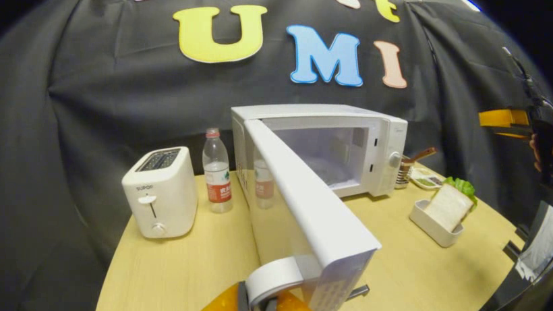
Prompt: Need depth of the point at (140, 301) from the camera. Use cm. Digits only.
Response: 23.6

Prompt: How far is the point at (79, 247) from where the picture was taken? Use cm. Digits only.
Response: 47.3

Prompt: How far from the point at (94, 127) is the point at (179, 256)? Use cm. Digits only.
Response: 59.1

